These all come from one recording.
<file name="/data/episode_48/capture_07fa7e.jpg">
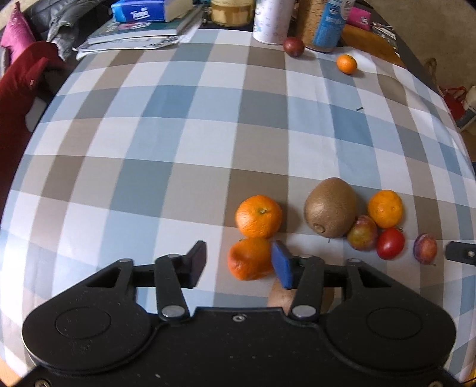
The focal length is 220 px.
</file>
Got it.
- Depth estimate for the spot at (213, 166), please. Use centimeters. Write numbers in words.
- Twenty-four centimetres
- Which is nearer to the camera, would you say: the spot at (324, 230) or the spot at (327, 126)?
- The spot at (324, 230)
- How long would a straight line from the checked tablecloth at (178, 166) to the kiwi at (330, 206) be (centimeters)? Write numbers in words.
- Seventeen centimetres
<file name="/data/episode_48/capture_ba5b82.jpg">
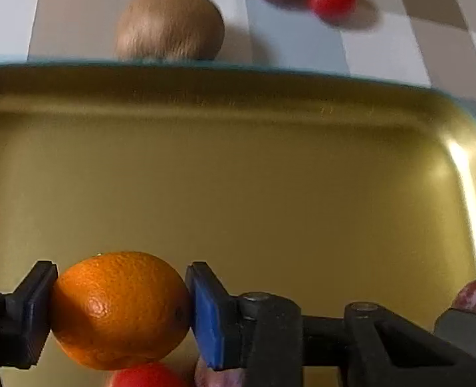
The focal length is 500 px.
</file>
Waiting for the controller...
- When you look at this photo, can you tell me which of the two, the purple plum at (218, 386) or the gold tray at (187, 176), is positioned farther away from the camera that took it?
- The gold tray
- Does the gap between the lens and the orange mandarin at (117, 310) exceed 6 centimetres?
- Yep
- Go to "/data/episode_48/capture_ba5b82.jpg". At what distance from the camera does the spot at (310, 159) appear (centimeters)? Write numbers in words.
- Twenty-seven centimetres
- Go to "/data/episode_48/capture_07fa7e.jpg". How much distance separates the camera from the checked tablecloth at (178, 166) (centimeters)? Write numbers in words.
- Twenty-four centimetres
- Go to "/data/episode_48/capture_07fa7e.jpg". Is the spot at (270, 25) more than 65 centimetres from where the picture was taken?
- Nope
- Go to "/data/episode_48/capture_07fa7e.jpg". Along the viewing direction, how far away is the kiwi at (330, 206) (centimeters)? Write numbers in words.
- Nineteen centimetres
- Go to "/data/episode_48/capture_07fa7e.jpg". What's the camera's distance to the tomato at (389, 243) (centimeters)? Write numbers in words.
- Nineteen centimetres
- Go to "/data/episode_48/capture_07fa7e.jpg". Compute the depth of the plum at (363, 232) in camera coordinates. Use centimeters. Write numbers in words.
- Nineteen centimetres
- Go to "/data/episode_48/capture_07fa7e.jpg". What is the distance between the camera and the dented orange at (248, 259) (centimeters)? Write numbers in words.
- Seventeen centimetres
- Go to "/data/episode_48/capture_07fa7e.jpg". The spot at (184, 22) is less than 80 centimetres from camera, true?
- Yep
